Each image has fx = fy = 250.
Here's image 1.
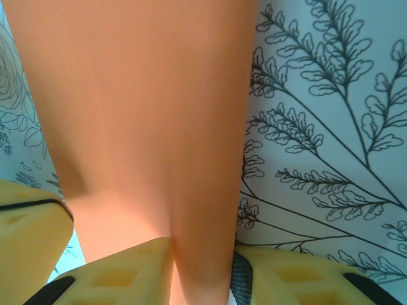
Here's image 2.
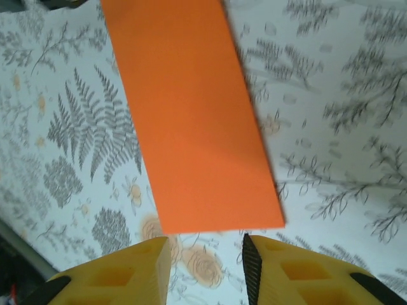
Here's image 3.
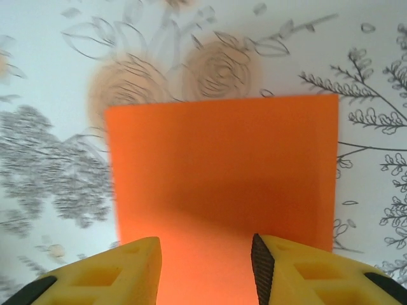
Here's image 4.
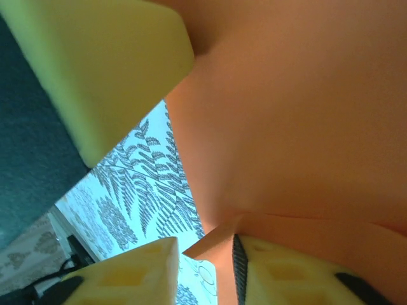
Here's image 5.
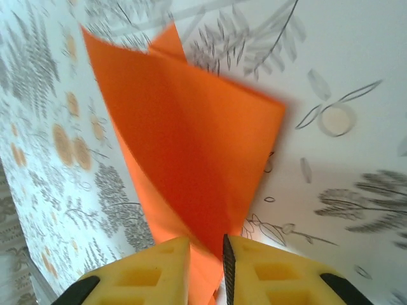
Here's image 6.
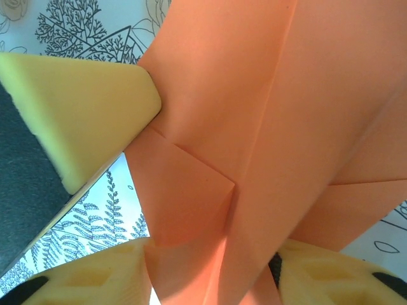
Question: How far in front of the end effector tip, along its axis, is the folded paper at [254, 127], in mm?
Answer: 5 mm.

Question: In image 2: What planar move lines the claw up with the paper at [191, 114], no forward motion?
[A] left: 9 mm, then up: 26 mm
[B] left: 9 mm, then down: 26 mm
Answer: A

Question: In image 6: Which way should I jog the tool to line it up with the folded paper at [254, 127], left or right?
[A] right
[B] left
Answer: A

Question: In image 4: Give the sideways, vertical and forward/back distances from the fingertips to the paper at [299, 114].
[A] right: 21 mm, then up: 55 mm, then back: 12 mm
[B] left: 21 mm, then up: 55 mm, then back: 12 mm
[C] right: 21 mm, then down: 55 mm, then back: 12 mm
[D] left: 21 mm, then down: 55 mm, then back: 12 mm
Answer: A

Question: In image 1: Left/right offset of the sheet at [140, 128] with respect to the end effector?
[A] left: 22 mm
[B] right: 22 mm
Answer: A

